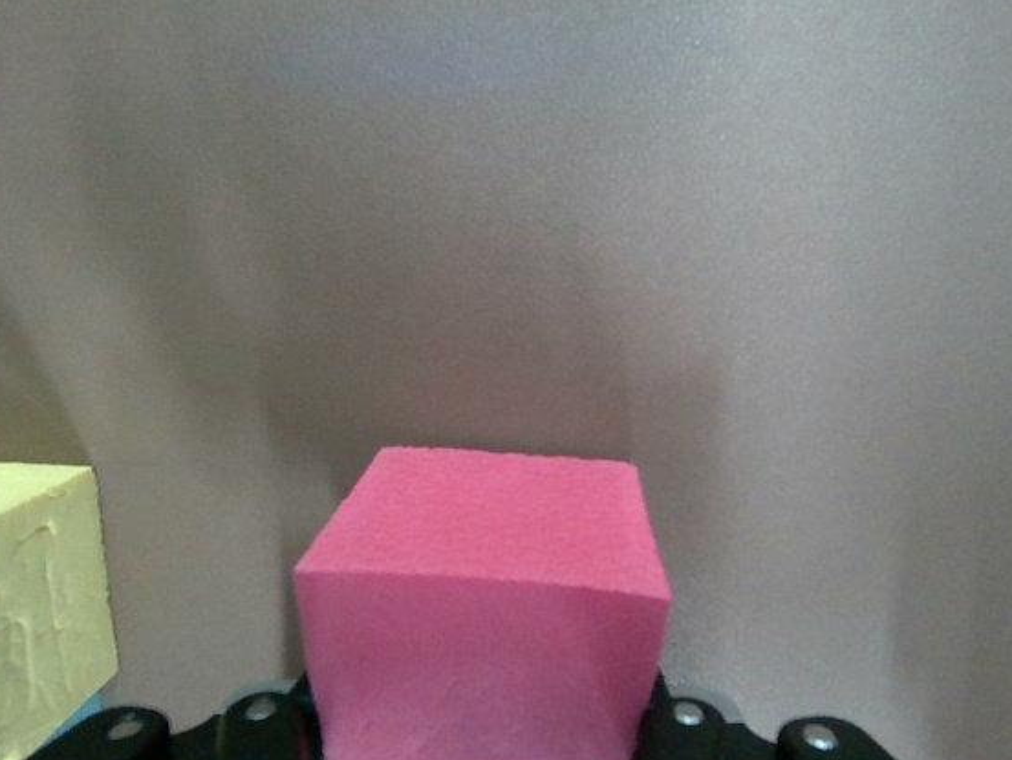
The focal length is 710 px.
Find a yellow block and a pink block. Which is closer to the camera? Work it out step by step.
Yellow block: at (30, 629), depth: about 15.8 cm
Pink block: at (485, 592), depth: about 10.8 cm
Depths: 10.8 < 15.8
Answer: pink block
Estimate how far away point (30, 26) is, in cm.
15.3
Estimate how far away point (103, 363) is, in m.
0.17
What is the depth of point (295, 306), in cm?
16.5
